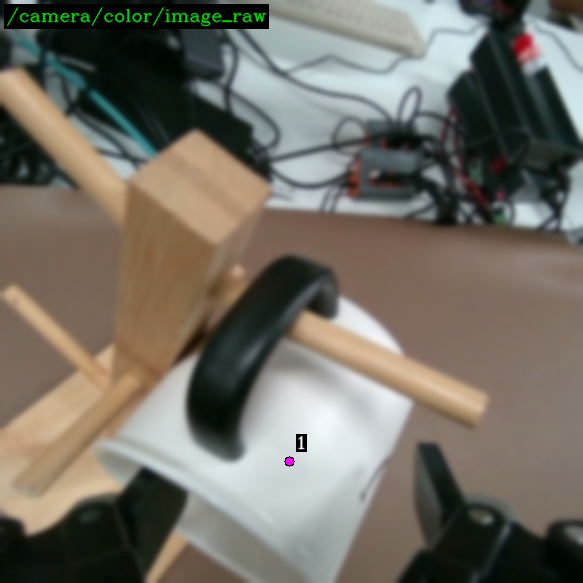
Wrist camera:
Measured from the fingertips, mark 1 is 1.3 inches away.
